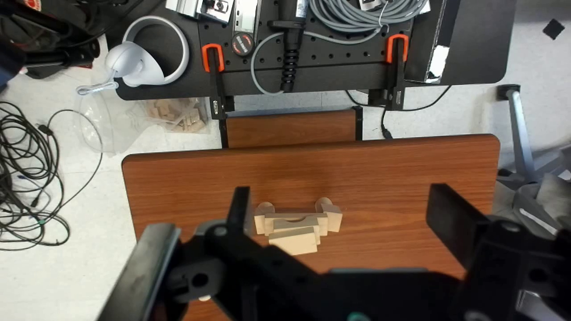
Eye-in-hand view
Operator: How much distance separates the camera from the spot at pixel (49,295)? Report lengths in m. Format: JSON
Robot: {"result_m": 1.594}
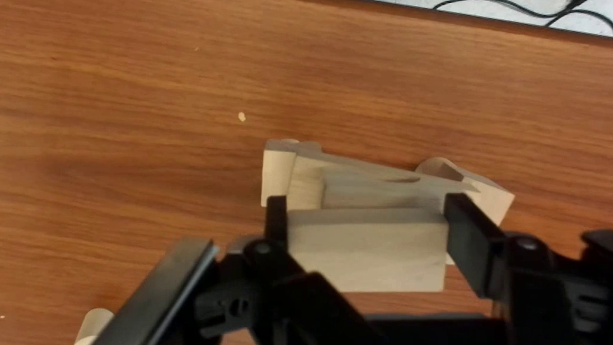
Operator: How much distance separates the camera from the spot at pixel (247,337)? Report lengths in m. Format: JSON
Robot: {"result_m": 0.317}
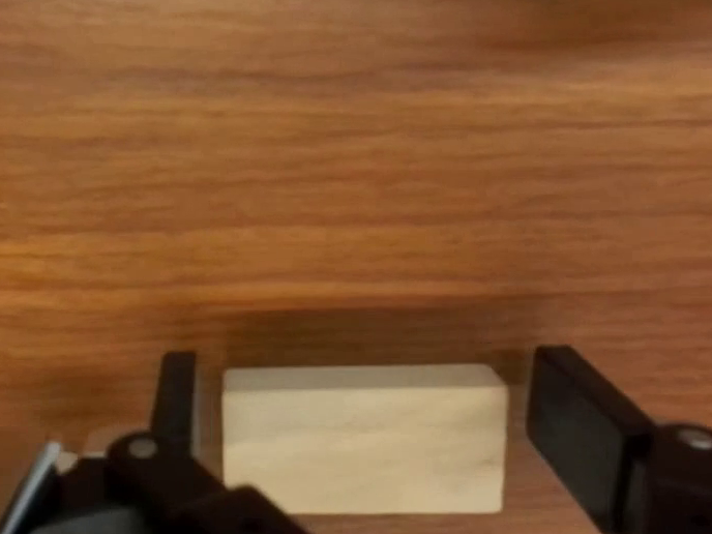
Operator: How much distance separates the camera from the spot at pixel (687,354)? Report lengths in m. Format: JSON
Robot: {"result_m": 0.183}
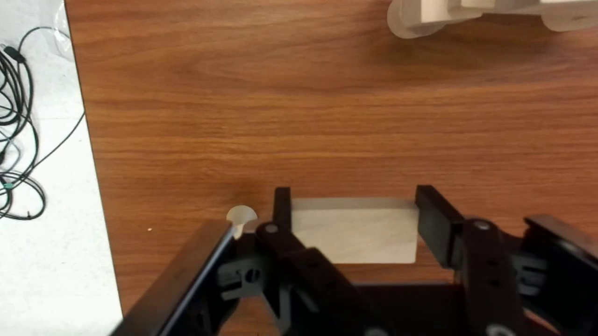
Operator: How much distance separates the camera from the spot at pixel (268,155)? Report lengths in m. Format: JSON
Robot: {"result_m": 0.245}
